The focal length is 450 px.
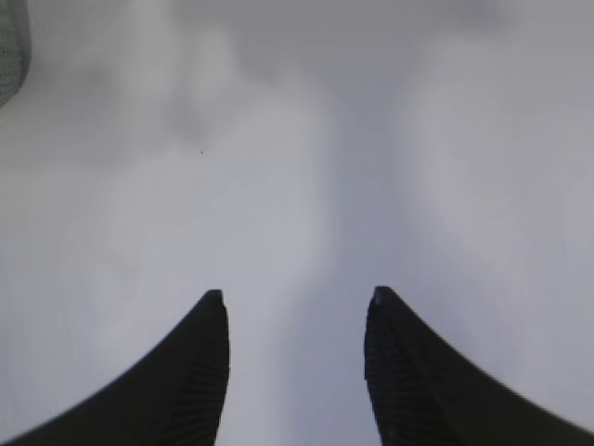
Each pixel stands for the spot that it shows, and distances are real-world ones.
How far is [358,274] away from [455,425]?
8.52 inches

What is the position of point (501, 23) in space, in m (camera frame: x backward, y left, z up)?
(-0.236, -0.104, 0.094)

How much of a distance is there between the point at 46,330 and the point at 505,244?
299 mm

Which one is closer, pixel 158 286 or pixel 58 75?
pixel 58 75

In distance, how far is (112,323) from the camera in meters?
0.304

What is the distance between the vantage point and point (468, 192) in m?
0.260

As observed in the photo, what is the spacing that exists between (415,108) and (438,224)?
69 mm

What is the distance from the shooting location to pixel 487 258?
269 millimetres

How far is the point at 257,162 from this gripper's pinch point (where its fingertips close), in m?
0.156

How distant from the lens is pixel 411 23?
0.240 metres

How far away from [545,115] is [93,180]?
0.858 feet

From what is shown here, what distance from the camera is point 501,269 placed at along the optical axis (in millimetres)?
270

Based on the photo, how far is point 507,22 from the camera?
23.6 cm

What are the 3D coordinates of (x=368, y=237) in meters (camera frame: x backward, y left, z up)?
(-0.272, -0.041, -0.019)

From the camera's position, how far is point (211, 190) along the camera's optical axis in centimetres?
27.4

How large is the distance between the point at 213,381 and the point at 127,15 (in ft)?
0.730

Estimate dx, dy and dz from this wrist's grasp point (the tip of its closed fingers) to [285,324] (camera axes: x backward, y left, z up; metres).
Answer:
(-0.171, 0.008, -0.050)

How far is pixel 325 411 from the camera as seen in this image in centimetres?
30.6

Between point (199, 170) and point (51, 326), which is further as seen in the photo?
point (51, 326)

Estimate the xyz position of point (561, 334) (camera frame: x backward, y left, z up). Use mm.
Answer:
(-277, -159, -77)

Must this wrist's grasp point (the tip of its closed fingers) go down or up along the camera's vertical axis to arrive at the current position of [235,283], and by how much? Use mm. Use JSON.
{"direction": "down", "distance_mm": 24}

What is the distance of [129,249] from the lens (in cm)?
28.9

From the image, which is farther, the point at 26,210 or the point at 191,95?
the point at 26,210

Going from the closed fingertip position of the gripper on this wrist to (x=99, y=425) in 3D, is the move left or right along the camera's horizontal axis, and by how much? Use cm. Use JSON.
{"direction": "left", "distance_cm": 2.7}

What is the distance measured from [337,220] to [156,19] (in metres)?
0.152
